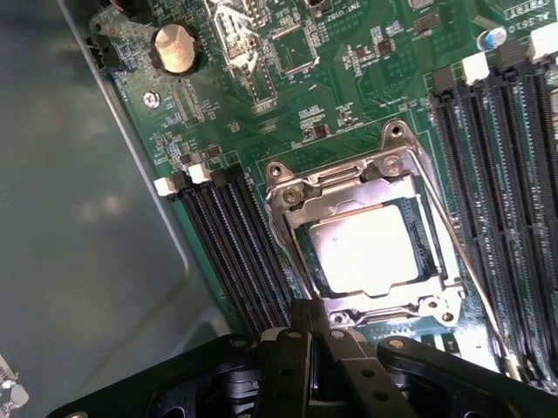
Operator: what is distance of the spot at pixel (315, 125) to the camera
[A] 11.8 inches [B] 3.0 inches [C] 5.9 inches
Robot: C
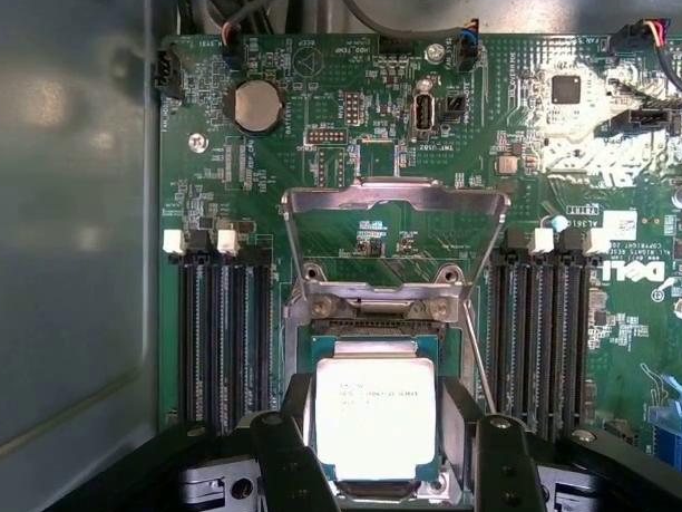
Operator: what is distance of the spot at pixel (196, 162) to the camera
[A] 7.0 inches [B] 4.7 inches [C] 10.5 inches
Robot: A
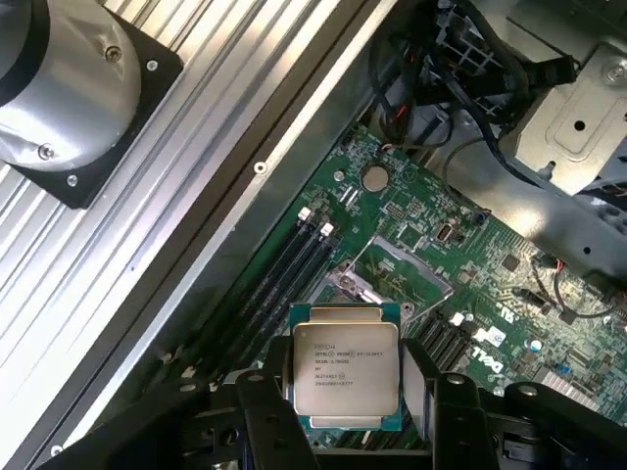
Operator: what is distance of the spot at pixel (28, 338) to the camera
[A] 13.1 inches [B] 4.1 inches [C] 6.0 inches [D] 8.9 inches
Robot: A
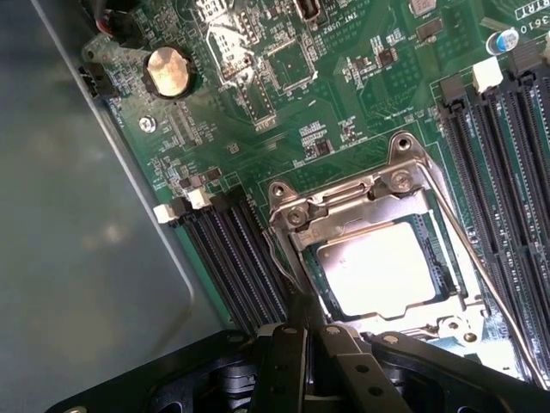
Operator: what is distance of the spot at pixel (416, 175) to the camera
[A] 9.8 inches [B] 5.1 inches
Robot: B
